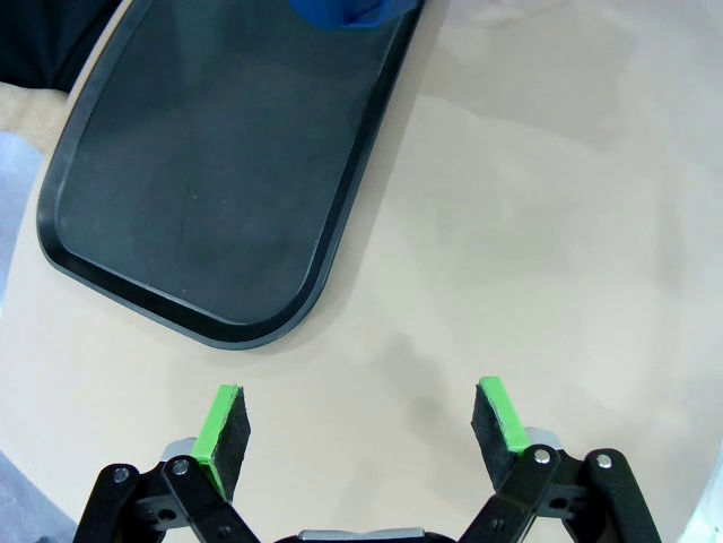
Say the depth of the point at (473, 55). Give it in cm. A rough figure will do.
24 cm

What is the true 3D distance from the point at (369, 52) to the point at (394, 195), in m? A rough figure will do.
0.10 m

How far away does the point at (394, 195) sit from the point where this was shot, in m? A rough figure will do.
0.24 m

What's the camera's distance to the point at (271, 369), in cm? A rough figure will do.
24 cm

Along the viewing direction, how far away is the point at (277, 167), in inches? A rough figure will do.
10 in

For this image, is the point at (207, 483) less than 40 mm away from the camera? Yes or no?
no

